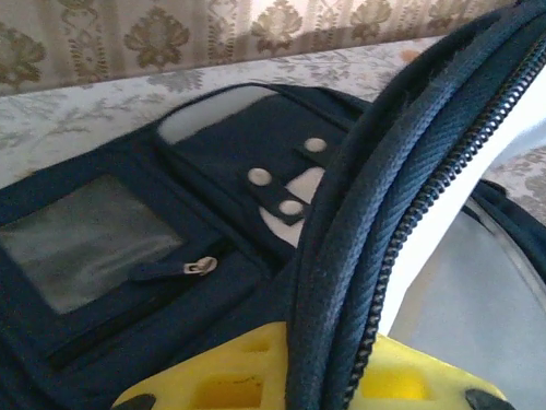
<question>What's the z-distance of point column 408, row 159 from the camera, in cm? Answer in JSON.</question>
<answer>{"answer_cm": 6.5}</answer>
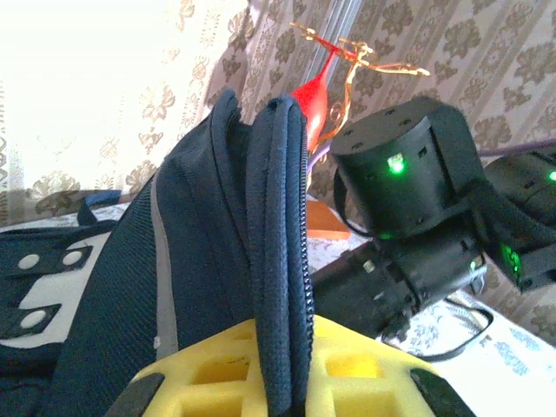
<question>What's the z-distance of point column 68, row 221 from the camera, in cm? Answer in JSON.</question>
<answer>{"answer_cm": 45.3}</answer>
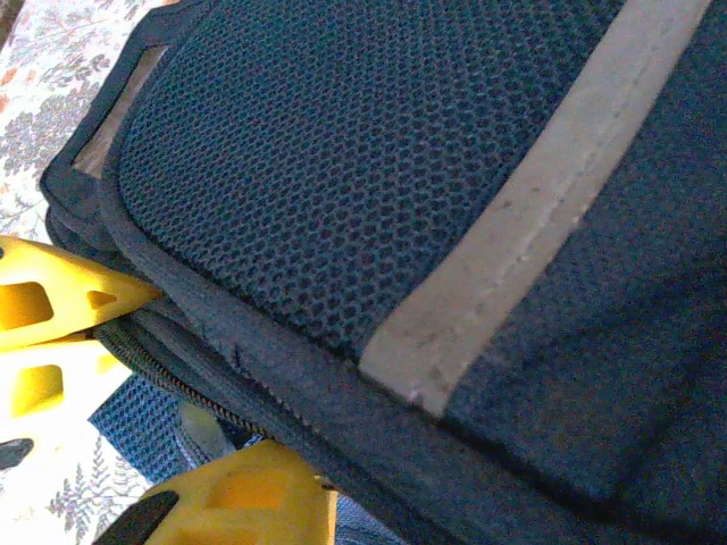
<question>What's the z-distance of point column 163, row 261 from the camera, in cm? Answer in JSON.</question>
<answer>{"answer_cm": 9.2}</answer>
